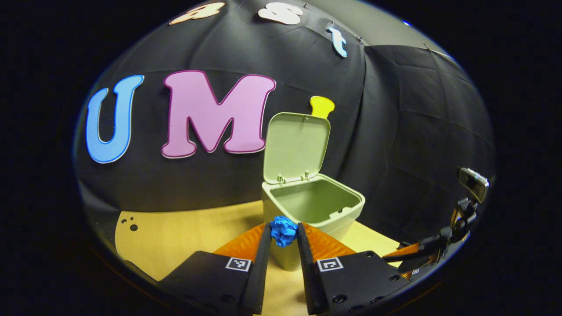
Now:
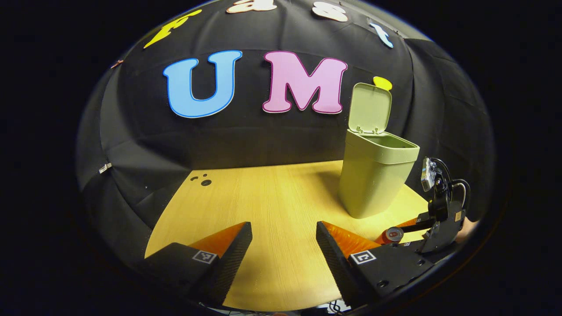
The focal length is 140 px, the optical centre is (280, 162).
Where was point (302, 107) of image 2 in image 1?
[210, 148]
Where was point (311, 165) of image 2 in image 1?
[238, 208]
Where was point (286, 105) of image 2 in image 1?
[189, 148]
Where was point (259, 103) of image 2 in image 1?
[159, 145]
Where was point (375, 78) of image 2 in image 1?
[312, 98]
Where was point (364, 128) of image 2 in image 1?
[288, 176]
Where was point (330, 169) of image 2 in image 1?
[259, 212]
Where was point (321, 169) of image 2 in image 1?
[249, 213]
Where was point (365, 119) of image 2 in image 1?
[289, 163]
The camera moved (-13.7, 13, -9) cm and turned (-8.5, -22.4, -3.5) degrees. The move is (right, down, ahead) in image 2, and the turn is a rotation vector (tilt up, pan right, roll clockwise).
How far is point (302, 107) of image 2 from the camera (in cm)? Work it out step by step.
In image 1: (210, 148)
Lens distortion: too large to triangulate
Depth: about 52.4 cm
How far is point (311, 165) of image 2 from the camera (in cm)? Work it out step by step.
In image 1: (238, 208)
Lens distortion: too large to triangulate
Depth: about 76.4 cm
